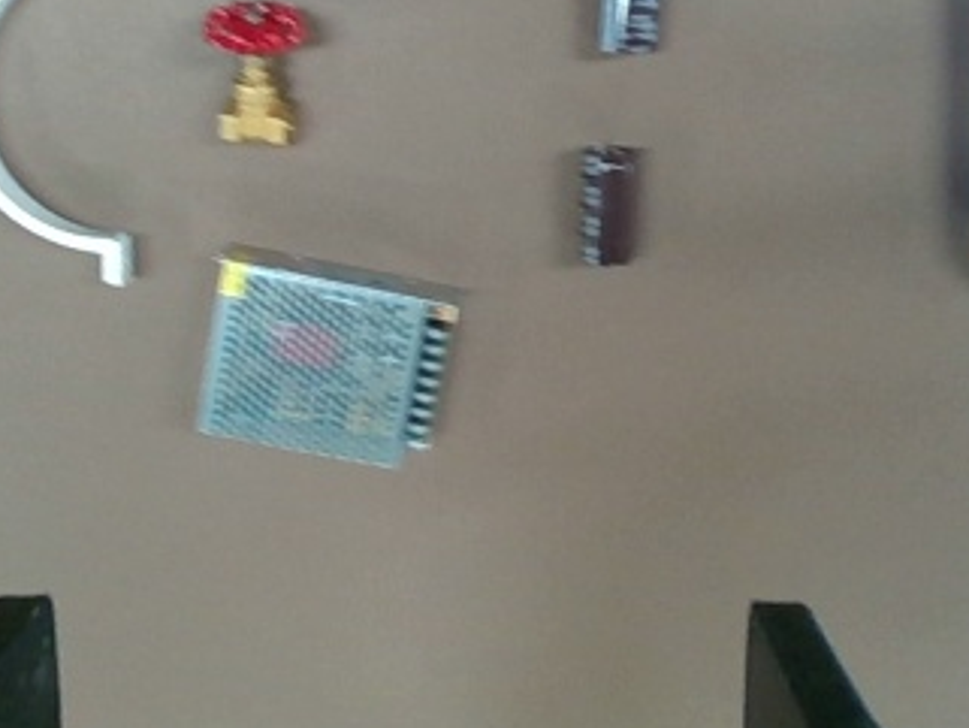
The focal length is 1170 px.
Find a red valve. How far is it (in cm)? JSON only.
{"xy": [246, 28], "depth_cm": 59.5}
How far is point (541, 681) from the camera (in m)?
0.710
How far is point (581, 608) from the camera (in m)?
0.700
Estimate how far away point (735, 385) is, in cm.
67.1
